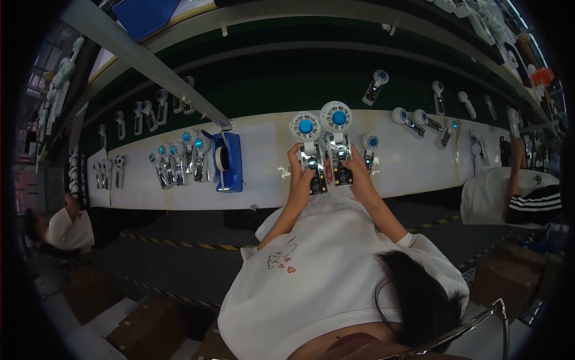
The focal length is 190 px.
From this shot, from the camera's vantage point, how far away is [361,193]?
34.9 centimetres

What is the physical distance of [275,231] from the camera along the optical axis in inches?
15.17

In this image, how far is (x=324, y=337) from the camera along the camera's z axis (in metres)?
0.143

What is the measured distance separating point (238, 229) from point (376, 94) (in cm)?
128.4

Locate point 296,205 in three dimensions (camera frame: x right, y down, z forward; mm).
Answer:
(4, 55, 358)

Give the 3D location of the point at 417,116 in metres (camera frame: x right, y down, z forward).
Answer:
(0.478, -0.235, 0.567)

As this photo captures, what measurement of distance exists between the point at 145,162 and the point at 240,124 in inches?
18.28

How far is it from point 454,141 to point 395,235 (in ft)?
2.069

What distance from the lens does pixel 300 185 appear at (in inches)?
13.75

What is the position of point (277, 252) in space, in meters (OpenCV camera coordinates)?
(-0.031, 0.142, 0.325)

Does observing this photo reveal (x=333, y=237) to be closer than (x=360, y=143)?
Yes

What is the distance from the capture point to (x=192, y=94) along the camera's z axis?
1.259 feet

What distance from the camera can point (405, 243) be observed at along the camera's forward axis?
353mm

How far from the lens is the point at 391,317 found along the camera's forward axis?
5.43 inches

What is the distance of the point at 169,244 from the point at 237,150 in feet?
4.612

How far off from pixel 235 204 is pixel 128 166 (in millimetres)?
606

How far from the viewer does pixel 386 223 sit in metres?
0.353

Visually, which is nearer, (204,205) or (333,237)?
(333,237)

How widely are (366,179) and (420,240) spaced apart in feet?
0.650

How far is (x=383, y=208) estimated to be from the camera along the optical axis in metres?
0.351
